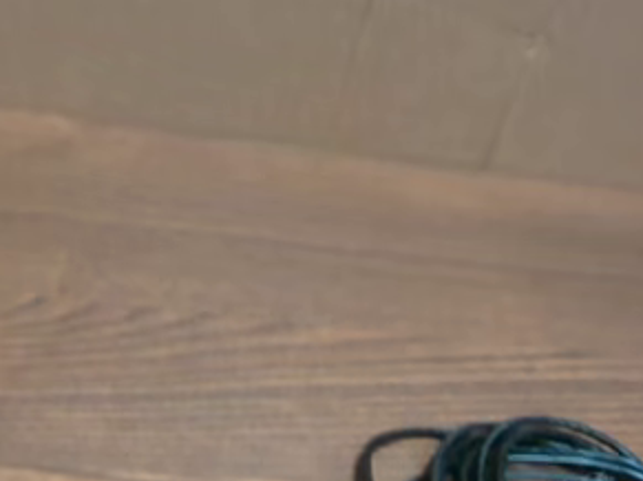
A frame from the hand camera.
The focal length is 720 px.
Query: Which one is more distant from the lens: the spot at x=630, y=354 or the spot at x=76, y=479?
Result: the spot at x=630, y=354
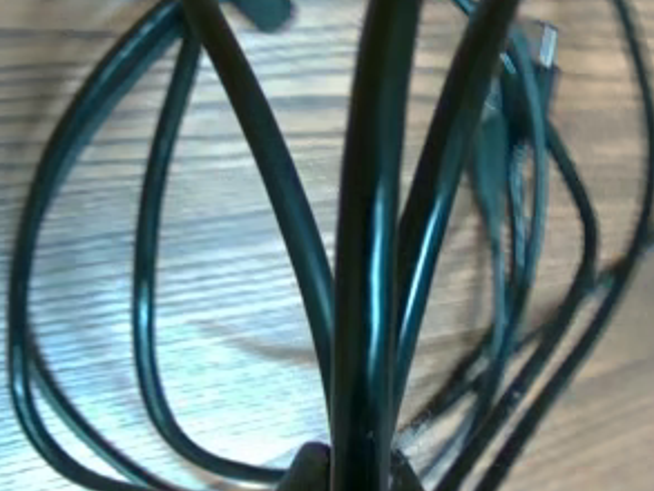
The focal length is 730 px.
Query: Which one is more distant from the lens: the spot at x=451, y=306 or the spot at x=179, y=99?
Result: the spot at x=451, y=306
